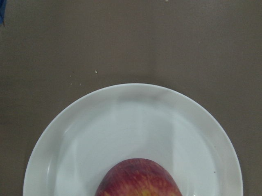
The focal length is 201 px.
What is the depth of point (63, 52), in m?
0.202
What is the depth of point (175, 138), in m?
0.197
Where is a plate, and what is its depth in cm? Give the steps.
Pixel: (82, 139)
Edges: (38, 139), (229, 139)
Size in the image = 229 - 38 = 191 px
True size: about 17.9 cm
Depth = focal length * true size / size in the image = 201 * 17.9 / 191 = 18.8 cm
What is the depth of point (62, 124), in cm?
18.5
